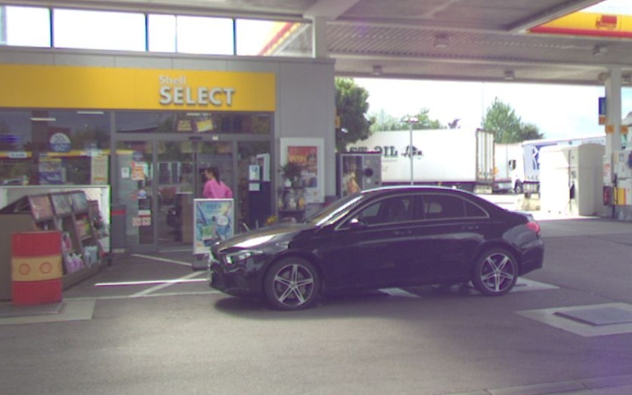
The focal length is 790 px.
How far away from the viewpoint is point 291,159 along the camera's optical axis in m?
17.2

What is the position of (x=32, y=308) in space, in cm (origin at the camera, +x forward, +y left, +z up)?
(1037, 339, -131)

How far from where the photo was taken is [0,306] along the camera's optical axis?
10825 mm

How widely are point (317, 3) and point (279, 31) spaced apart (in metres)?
4.40

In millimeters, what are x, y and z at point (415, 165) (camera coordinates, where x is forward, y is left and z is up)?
(44887, -5761, 1774)

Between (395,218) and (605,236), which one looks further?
(605,236)

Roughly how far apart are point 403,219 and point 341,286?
1683 mm

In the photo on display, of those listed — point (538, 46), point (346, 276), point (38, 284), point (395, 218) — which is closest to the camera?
point (346, 276)

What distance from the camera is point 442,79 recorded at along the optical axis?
28682 millimetres

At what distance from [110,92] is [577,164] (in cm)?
1621

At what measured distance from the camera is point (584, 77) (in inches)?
1112

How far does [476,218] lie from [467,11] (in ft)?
26.2

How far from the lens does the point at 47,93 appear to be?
53.1ft

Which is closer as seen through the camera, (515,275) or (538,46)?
(515,275)

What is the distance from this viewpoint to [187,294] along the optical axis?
1143cm

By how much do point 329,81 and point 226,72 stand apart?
2.22m

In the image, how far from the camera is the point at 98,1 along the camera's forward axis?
16.5m

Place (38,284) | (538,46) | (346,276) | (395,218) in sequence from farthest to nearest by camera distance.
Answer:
(538,46), (395,218), (38,284), (346,276)

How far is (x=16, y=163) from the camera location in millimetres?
23875

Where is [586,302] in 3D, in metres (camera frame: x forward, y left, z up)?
(9.51, -3.37, -1.28)

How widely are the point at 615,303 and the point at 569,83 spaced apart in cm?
2222

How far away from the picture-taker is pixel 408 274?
9.99 meters

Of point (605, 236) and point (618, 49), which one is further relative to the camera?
point (618, 49)
